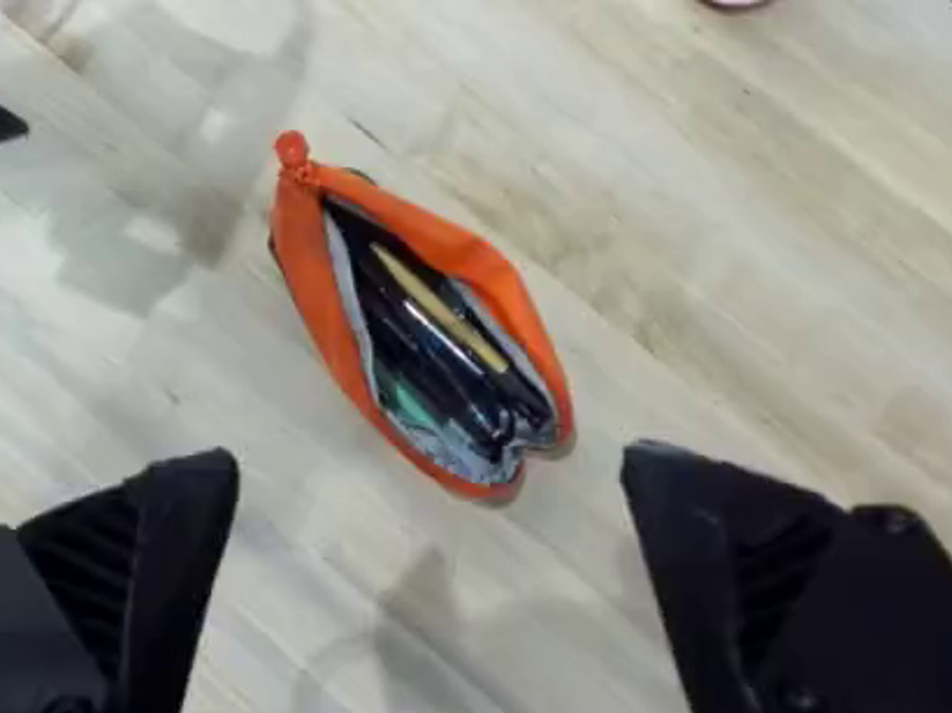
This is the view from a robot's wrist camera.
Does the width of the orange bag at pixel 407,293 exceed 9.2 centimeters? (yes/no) Yes
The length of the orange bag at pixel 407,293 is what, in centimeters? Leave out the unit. 21.4
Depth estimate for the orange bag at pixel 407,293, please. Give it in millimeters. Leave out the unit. 490
